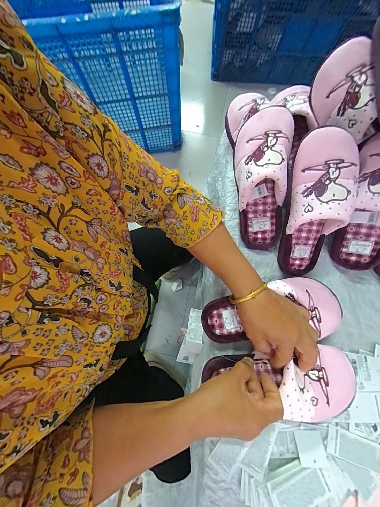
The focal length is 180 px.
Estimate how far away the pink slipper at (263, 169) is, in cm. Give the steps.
Opposite edges: (269, 106), (251, 248)
Actual size parallel to the image plane ≈ 25.8 cm
Size in pixels = √((269 − 251)² + (248 − 106)²) = 143 px
Distance from the camera = focal length × actual size ÷ size in pixels = 180 × 25.8 ÷ 143 = 32.5 cm
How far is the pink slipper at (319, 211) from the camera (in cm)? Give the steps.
Opposite edges: (331, 126), (305, 274)
Actual size parallel to the image plane ≈ 25.1 cm
Size in pixels = √((331 − 305)² + (274 − 126)²) = 150 px
Distance from the camera = focal length × actual size ÷ size in pixels = 180 × 25.1 ÷ 150 = 30.1 cm
